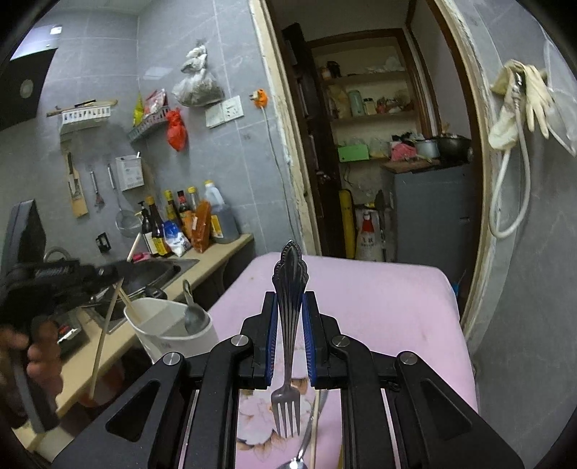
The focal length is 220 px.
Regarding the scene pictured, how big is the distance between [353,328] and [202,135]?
0.88m

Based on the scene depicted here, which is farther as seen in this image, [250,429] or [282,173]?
[282,173]

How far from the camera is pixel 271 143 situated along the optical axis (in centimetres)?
72.9

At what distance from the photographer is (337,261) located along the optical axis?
53.4 cm

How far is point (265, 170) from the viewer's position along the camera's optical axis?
2.557ft

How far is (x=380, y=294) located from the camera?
15.35 inches

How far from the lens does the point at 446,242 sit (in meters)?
0.96

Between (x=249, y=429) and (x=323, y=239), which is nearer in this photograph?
(x=249, y=429)

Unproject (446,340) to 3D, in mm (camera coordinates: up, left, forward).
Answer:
(-148, -240, 241)

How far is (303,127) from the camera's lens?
2.547ft

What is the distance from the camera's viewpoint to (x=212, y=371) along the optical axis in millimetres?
61

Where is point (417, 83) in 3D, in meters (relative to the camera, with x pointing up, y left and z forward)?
(1.282, -1.069, 1.228)

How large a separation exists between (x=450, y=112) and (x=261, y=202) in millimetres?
1337

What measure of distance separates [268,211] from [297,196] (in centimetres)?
13.1

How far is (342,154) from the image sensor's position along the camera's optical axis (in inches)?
67.26

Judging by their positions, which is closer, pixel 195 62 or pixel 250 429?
pixel 250 429

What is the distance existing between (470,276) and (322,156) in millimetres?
1203

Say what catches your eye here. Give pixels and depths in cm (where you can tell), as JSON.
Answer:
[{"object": "open doorway", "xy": [379, 144], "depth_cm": 168.7}, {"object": "holder", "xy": [170, 332]}, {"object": "metal fork", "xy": [290, 289], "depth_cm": 11.4}, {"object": "spoon", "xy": [191, 310], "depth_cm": 22.7}]
